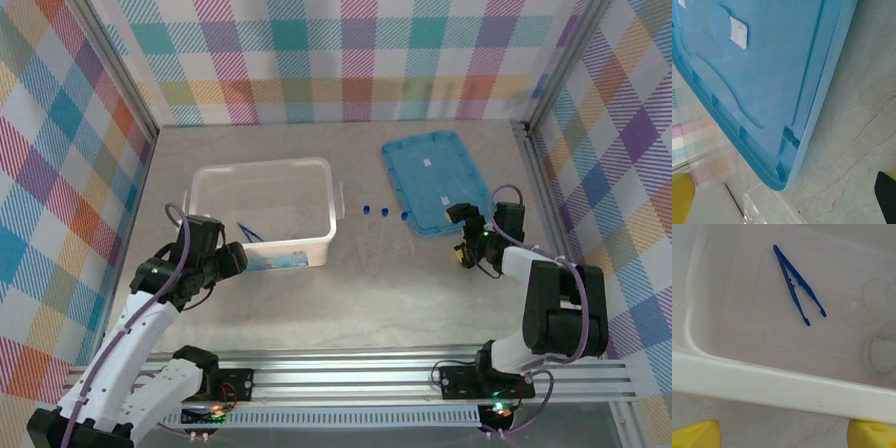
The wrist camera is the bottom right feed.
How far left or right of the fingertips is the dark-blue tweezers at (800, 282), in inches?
right: 0.9in
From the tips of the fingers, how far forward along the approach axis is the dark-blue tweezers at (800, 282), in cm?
20.6cm
